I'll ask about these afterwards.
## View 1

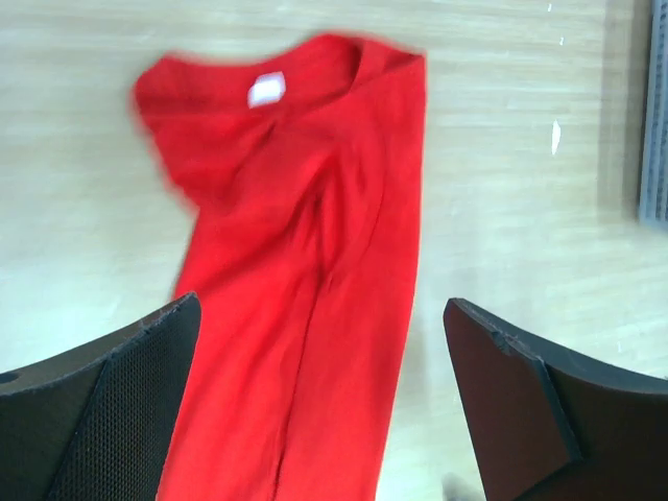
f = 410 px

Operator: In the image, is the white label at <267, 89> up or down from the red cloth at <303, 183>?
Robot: up
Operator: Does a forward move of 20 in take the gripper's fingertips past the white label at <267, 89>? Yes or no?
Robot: yes
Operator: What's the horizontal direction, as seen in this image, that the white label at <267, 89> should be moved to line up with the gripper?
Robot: right
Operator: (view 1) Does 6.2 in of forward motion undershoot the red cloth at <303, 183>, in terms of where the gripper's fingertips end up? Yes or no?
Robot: yes
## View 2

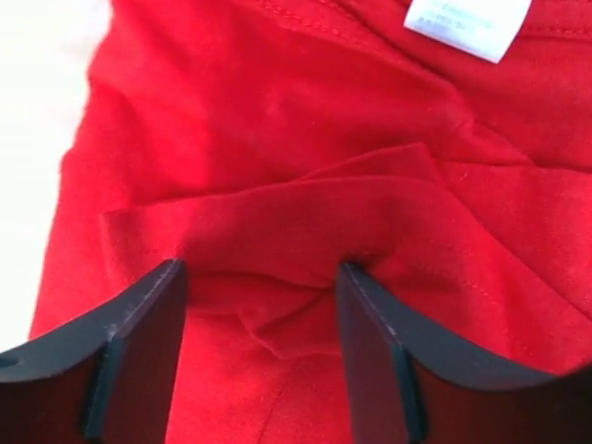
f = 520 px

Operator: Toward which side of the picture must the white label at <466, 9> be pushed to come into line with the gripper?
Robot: left
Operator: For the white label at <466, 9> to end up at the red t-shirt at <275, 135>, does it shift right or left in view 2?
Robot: left
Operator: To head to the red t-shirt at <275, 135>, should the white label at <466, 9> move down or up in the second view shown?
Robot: down
